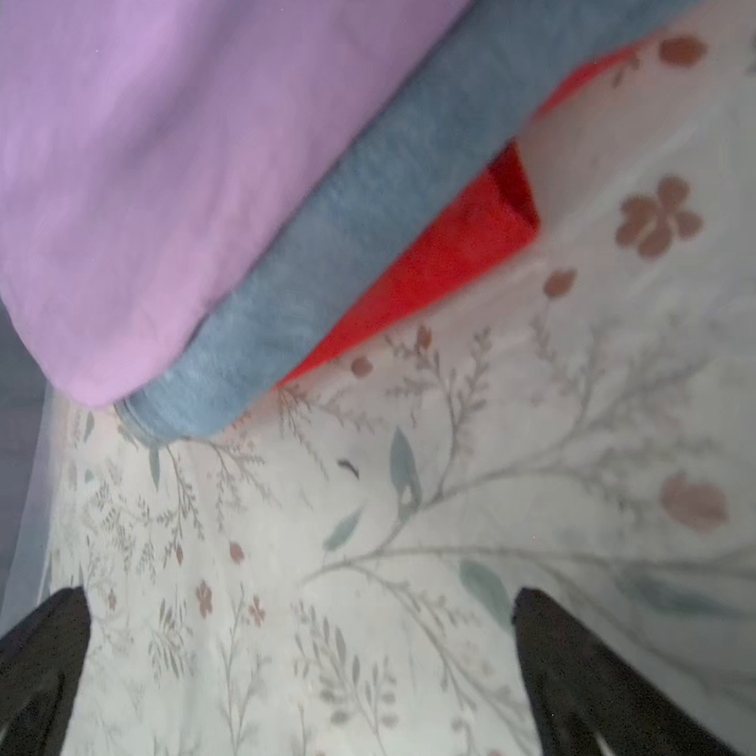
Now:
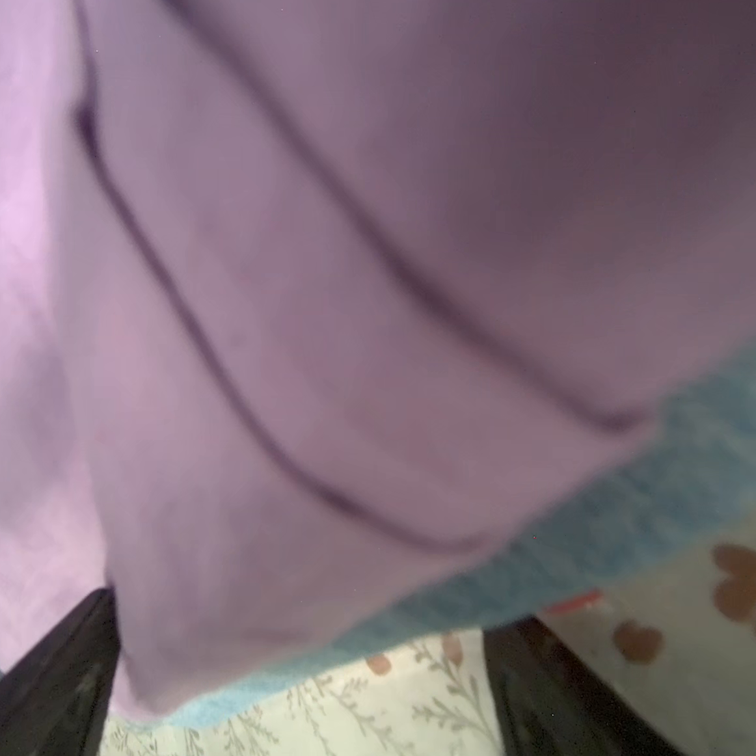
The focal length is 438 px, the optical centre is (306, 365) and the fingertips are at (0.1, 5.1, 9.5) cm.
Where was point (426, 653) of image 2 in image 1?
[402, 346]
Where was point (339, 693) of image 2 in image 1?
[326, 404]
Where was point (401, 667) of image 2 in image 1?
[380, 365]
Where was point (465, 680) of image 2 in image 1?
[430, 355]
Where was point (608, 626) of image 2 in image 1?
[541, 280]
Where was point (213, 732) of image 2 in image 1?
[206, 477]
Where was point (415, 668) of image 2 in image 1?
[392, 361]
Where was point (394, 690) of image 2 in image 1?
[372, 384]
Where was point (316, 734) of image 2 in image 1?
[302, 443]
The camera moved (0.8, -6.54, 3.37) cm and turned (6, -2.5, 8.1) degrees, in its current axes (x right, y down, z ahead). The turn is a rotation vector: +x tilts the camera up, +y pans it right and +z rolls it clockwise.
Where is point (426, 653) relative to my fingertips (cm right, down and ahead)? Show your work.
Match in image 1: (402, 346)
Lens distortion: small
Corrected for the turn = (402, 346) rotated by (-6, 2.5, -8.1) degrees = (422, 377)
Shift in y = 377 - 653 = -276 px
Pixels from centre = 377 - 365 = 12 px
Depth = (focal length * move down - pixels from centre * move ahead) / shift = (438 * (-6.54) - 12 * 3.37) / (-276) = (-2864.52 - 40.44) / (-276) = -2904.96 / (-276) = 10.5 cm
Right of the camera ~ 2.9 cm
Down from the camera ~ 6.5 cm
From the fingertips = (right, down, depth) - fingertips = (2.9, 6.5, 10.5) - (0.1, 5.1, 9.5) = (2.8, 1.4, 1.0) cm
Is that point where the fingertips would close? maybe
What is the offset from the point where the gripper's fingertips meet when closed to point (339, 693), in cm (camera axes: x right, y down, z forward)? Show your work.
Match in image 1: (326, 404)
Lens distortion: small
Corrected for the turn = (326, 404) rotated by (-6, 2.5, -8.1) degrees = (354, 446)
Shift in y = 446 - 693 = -247 px
Pixels from centre = 446 - 365 = 81 px
Depth = (focal length * move down - pixels from centre * move ahead) / shift = (438 * (-6.54) - 81 * 3.37) / (-247) = (-2864.52 - 272.97) / (-247) = -3137.49 / (-247) = 12.7 cm
Right of the camera ~ 1.0 cm
Down from the camera ~ 8.9 cm
From the fingertips = (right, down, depth) - fingertips = (1.0, 8.9, 12.7) - (0.1, 5.1, 9.5) = (0.9, 3.8, 3.2) cm
Is that point where the fingertips would close? no
